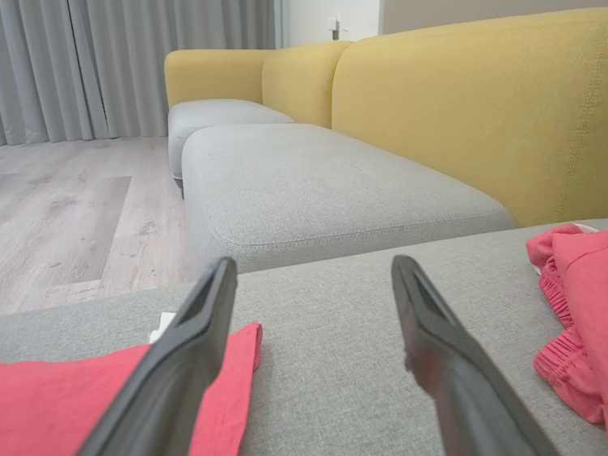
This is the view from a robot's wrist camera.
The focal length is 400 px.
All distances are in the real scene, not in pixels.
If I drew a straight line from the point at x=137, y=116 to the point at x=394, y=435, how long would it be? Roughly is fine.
It comes to 359 centimeters.
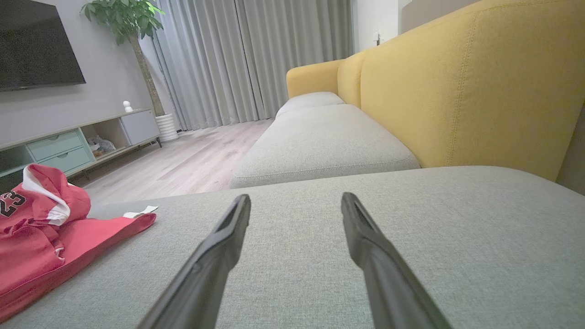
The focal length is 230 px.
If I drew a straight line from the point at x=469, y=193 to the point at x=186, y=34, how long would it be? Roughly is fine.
It comes to 409 centimeters.
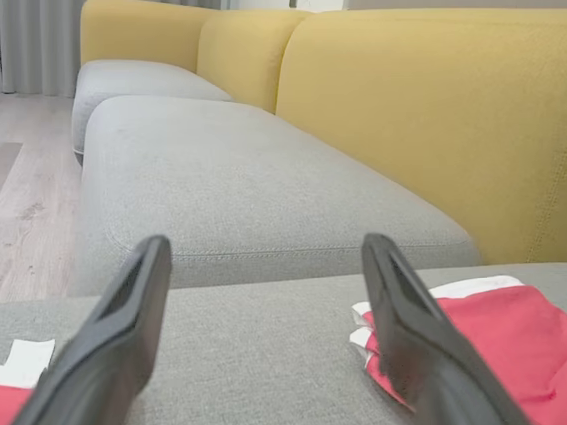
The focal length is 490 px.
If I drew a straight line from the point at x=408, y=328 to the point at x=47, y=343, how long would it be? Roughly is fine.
It comes to 30 centimeters.
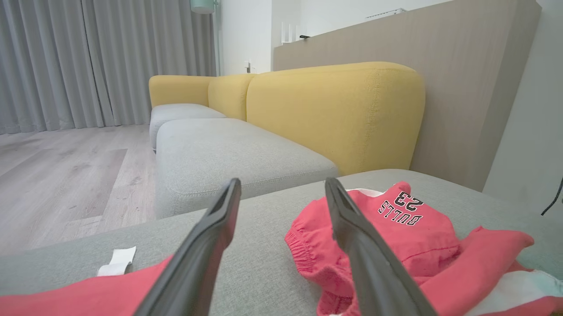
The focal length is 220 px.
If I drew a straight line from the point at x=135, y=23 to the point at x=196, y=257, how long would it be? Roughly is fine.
It comes to 372 centimeters.
